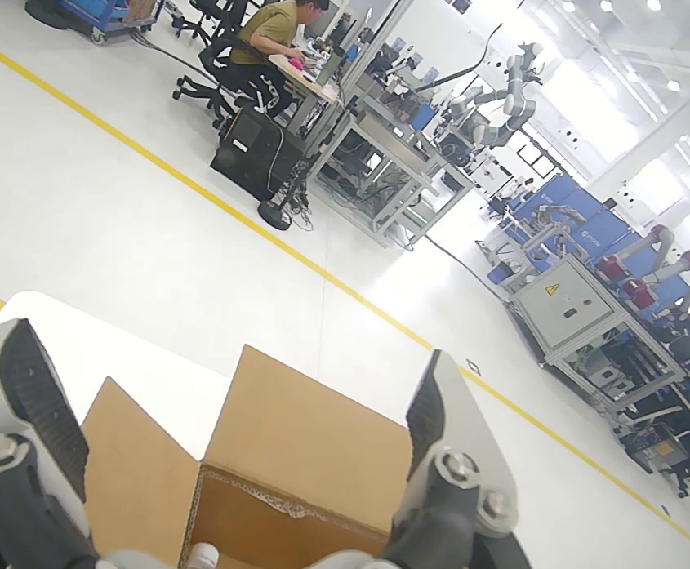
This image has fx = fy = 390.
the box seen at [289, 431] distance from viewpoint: 36 cm
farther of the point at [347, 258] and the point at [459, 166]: the point at [459, 166]
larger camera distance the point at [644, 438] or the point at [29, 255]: the point at [644, 438]
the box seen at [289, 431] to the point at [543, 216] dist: 643 cm
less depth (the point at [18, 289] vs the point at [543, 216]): the point at [18, 289]
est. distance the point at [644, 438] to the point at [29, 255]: 604 cm
